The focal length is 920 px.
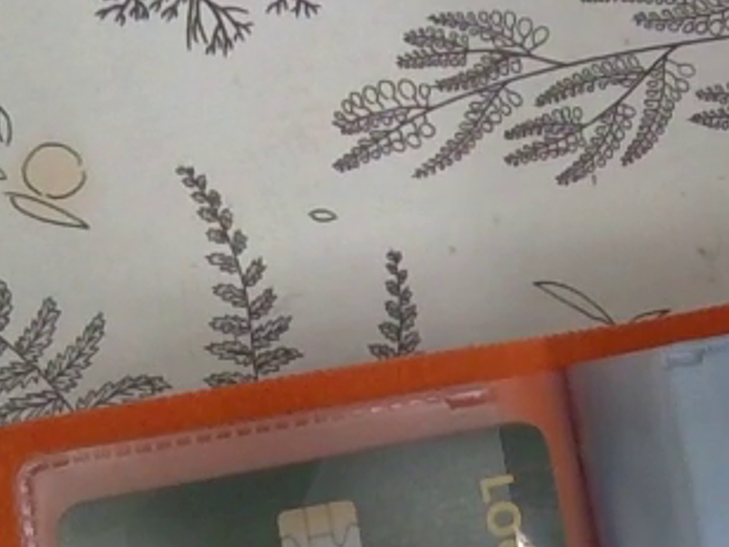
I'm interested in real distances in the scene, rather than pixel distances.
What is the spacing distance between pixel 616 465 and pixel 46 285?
0.237ft

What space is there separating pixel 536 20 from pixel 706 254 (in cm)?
3.9

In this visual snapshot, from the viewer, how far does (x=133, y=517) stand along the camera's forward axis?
0.096 meters

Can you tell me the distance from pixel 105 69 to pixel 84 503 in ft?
0.183

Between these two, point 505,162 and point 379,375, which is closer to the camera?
point 379,375

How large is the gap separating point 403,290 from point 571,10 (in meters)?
0.045

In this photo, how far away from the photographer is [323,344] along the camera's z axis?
116 mm

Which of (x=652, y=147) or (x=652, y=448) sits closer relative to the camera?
(x=652, y=448)

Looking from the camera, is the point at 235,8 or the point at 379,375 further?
the point at 235,8

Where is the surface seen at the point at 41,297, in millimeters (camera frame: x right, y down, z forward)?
(-39, 3, 115)

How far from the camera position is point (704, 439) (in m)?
0.105

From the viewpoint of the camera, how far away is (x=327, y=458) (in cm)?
9.9

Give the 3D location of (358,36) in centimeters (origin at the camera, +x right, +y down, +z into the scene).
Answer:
(-0.1, -3.1, 12.5)

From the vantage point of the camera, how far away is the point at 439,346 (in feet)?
0.384

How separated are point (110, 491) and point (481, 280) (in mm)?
53

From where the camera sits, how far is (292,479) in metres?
0.098

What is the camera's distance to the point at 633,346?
0.110 metres

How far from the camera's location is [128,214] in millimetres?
118

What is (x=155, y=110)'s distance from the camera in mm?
121

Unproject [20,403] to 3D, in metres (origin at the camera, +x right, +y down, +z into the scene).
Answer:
(-0.041, 0.016, 0.112)

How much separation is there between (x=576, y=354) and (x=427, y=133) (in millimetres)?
36
